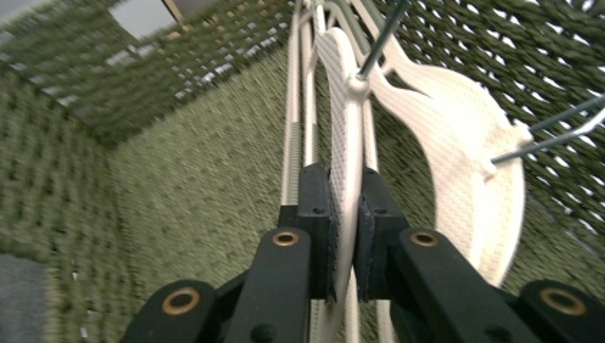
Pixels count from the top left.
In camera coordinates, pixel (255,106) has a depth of 11 in.
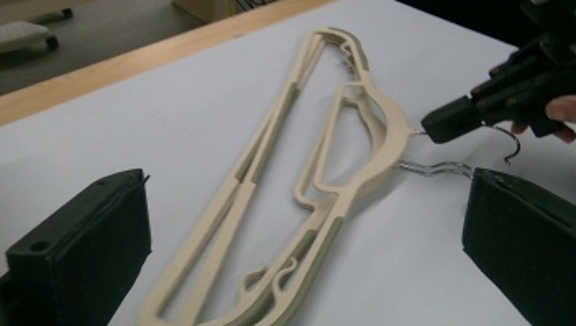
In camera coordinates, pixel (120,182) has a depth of 3 in.
